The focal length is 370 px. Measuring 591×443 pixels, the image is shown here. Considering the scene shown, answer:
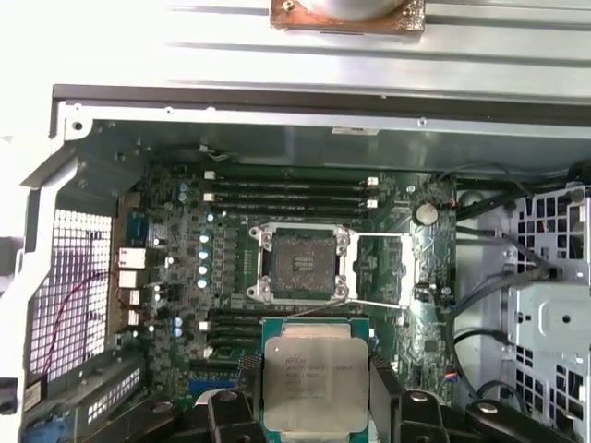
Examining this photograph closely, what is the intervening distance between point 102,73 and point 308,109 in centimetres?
28.5

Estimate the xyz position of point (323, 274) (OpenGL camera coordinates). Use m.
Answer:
(0.028, -0.045, -0.339)

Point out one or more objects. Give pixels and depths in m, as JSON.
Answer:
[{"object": "cpu", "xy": [315, 378], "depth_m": 0.150}]

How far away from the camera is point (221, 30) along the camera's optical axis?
376mm

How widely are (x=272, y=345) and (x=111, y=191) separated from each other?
0.193m

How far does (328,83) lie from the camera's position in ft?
1.227

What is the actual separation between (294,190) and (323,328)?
0.201 meters

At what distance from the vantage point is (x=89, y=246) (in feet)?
0.897

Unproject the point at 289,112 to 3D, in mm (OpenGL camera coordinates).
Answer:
(-2, 61, -198)

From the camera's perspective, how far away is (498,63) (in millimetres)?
376

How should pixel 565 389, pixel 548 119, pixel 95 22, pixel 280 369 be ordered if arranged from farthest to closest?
1. pixel 95 22
2. pixel 565 389
3. pixel 548 119
4. pixel 280 369

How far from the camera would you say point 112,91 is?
0.197 meters

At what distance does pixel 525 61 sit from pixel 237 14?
303 millimetres

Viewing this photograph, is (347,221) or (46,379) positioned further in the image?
(347,221)

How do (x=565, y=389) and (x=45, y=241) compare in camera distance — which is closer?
(x=45, y=241)

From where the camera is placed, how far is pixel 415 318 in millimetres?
341

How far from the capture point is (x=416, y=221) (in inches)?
13.49

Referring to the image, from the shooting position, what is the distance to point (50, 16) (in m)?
0.375
